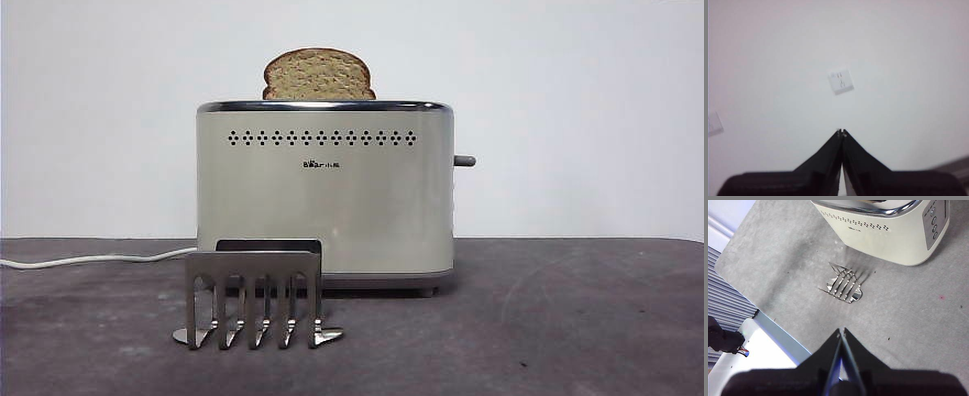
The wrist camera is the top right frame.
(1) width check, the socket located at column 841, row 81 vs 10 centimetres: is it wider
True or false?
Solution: False.
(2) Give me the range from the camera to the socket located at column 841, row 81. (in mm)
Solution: Around 739 millimetres.
